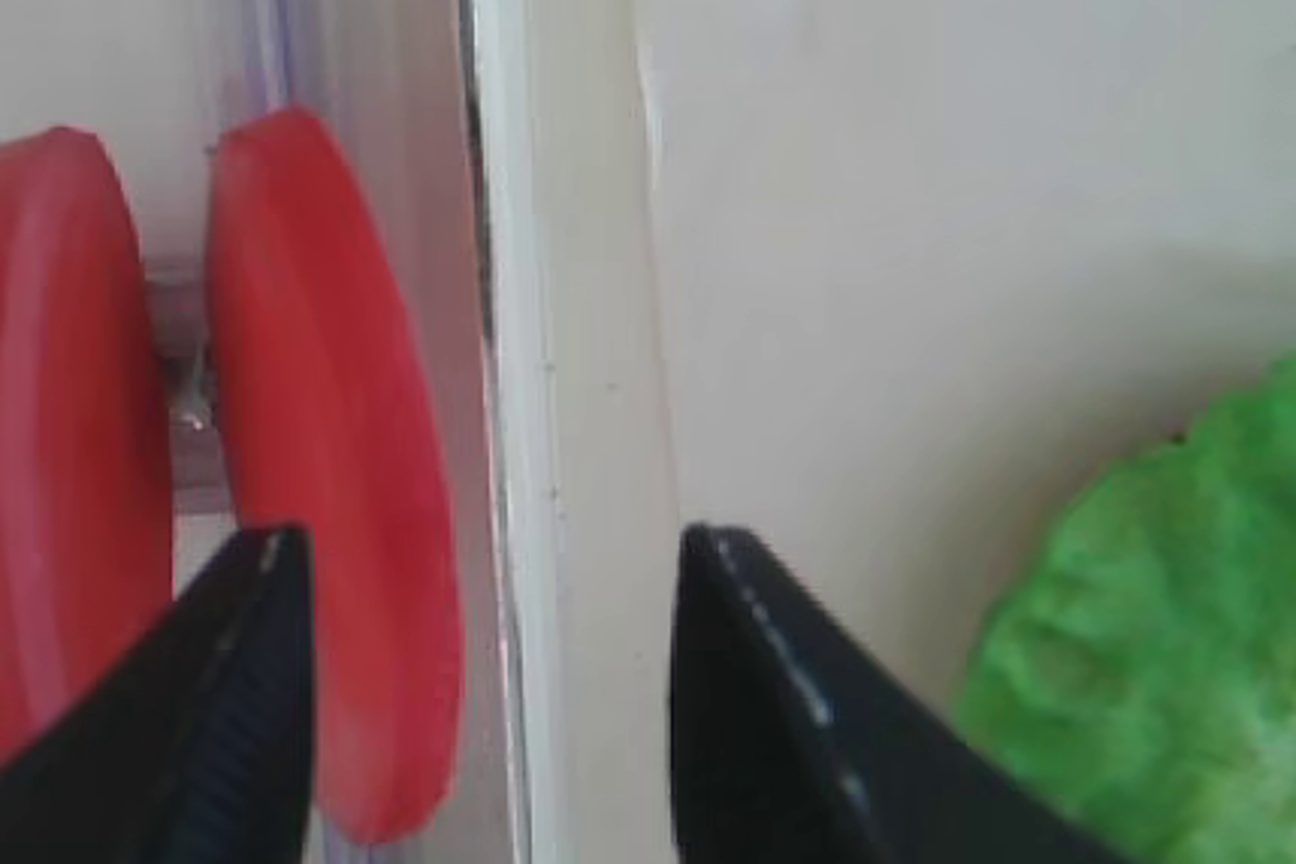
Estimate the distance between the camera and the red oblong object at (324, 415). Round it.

~0.14 meters

